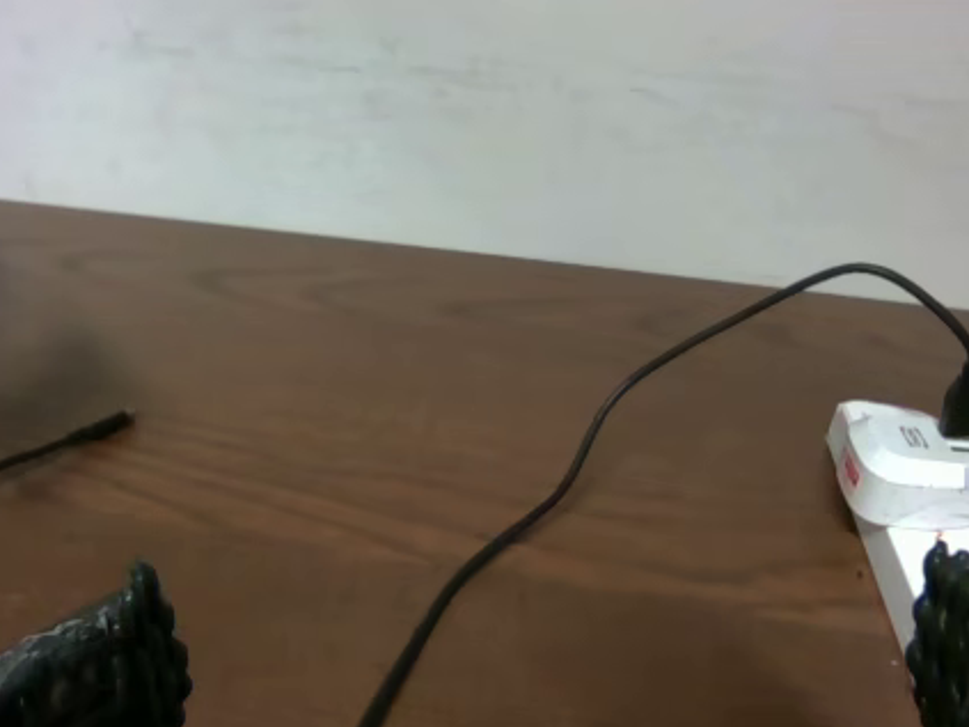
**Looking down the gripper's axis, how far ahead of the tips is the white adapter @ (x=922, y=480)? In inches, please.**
7.7 in

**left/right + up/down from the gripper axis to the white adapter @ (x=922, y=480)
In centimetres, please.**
16.4 cm right, 10.0 cm down

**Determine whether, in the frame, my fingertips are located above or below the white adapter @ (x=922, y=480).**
below

